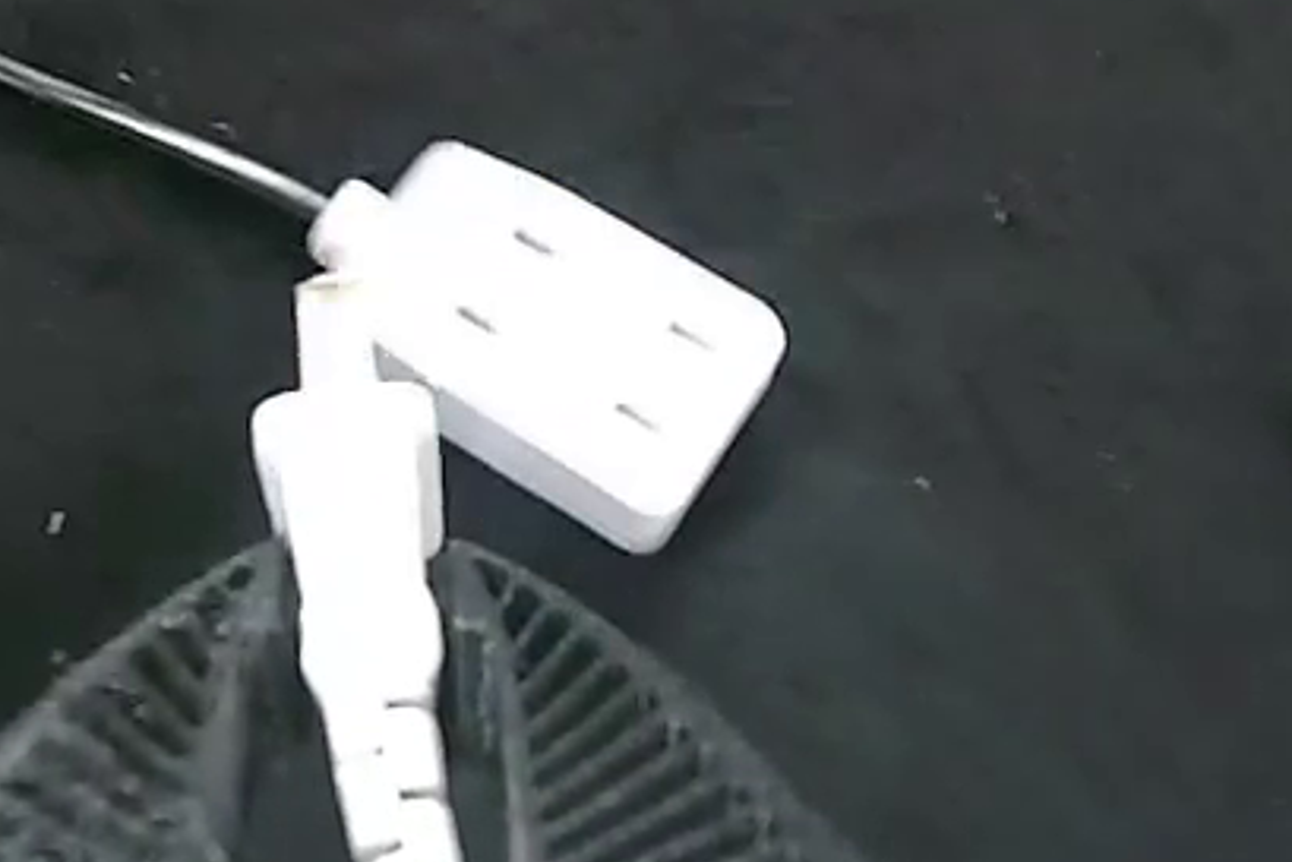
Operator: If the photo were rotated 90 degrees counterclockwise, would the outlet block near [570, 339] appear below or above the plug?
Robot: above
Operator: Of the two sideways gaps around the plug, is the gap to the left border the smaller one?
Robot: yes
Operator: Turn the image upside down: which of the outlet block near [570, 339] or the plug would now appear lower?
Robot: the outlet block
